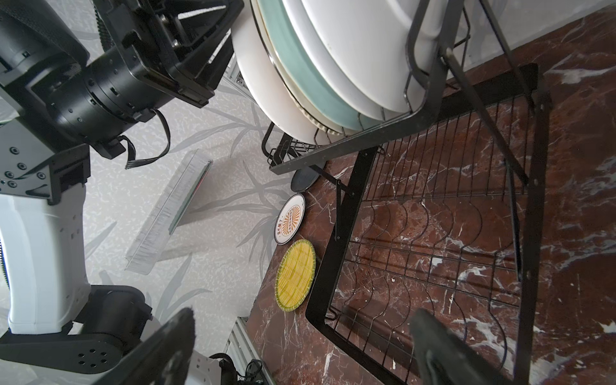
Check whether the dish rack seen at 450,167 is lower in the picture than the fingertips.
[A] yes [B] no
[B] no
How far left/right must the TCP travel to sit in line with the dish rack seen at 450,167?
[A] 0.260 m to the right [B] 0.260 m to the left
[A] 0.260 m to the right
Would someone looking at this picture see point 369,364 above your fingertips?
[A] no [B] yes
[A] no
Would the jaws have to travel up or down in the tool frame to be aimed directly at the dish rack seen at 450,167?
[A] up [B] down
[B] down
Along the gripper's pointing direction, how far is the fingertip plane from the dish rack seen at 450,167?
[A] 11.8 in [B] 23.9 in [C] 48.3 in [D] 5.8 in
[A] 11.8 in
